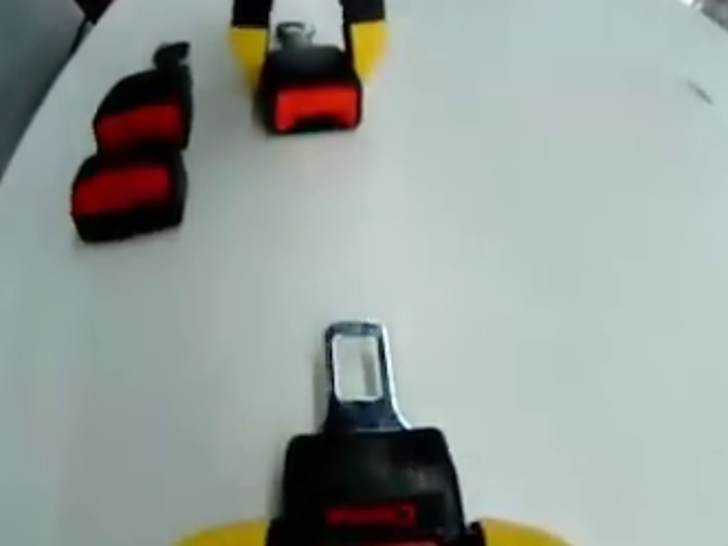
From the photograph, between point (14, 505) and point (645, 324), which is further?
point (645, 324)

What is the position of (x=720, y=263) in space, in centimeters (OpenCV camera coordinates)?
(21.4, -1.2, 22.0)

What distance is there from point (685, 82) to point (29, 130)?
61.6cm

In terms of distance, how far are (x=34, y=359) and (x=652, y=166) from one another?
0.366m

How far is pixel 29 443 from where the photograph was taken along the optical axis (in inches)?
5.12

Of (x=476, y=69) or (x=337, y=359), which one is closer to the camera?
(x=337, y=359)

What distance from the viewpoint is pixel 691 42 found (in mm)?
544

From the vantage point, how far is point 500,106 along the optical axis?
0.936 feet

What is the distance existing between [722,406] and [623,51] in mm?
415

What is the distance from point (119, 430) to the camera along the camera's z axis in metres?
0.139

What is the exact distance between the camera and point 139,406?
0.477ft

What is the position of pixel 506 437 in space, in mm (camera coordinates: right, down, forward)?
(50, 56, 150)

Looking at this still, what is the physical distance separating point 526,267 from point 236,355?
5.05 inches

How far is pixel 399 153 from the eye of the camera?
241 mm

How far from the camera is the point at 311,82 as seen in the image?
0.226m

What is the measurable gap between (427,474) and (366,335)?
6.1 cm

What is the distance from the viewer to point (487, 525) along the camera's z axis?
0.098 metres

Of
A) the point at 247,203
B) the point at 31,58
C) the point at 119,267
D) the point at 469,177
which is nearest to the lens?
the point at 119,267

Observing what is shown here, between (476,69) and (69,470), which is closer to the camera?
(69,470)

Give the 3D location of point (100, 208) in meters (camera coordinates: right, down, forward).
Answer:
(-0.111, -0.030, 0.174)

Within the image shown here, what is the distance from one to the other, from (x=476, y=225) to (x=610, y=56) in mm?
339

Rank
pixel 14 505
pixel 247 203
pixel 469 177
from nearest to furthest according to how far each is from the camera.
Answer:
pixel 14 505, pixel 247 203, pixel 469 177

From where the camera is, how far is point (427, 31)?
0.355 meters
